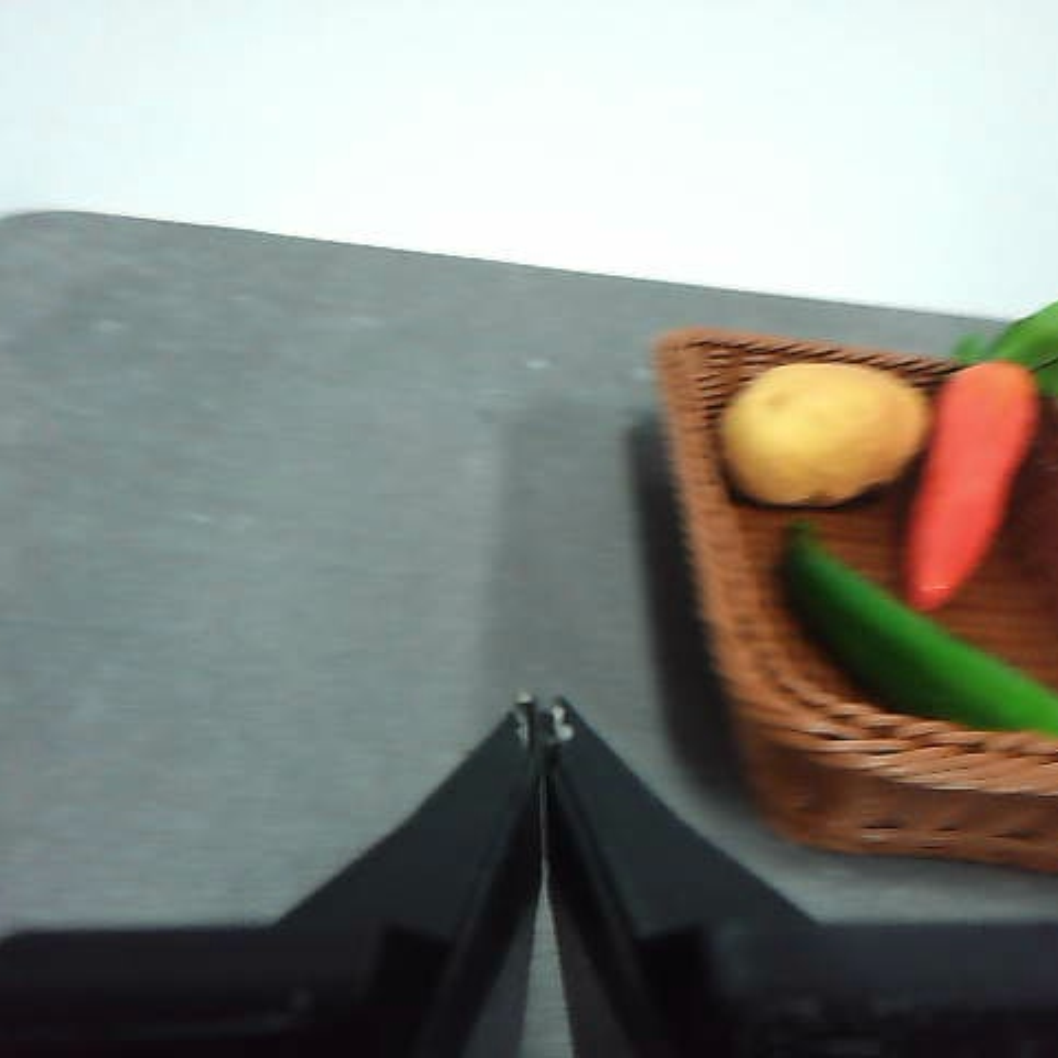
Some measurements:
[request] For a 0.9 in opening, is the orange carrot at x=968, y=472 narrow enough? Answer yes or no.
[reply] no
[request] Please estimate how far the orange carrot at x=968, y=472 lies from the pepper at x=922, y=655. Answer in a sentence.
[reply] Going straight from the orange carrot at x=968, y=472 to the pepper at x=922, y=655 covers 0.128 m.
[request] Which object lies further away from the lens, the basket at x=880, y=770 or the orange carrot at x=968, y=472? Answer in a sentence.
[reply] Measured from the camera, the farther of the basket at x=880, y=770 and the orange carrot at x=968, y=472 is the orange carrot.
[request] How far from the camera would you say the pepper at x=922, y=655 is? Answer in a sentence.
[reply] From the lens, the pepper at x=922, y=655 is about 0.314 m away.
